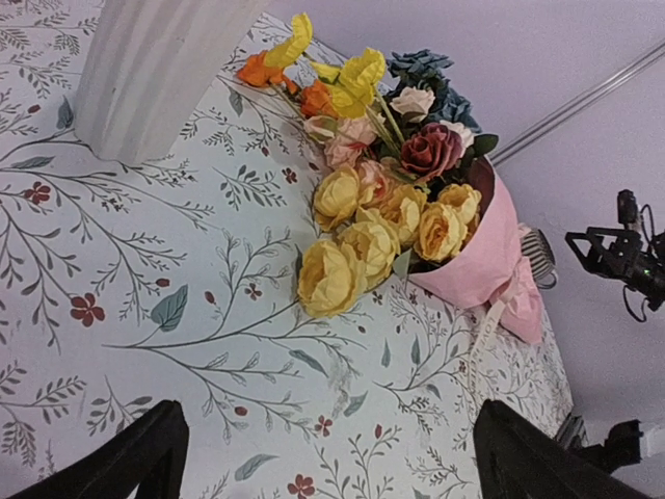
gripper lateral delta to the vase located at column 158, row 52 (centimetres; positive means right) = -8.3
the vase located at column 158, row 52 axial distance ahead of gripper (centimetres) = 10.3
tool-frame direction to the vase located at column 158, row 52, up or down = up
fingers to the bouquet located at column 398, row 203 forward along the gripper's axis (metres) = 0.236
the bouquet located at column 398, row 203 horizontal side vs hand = right
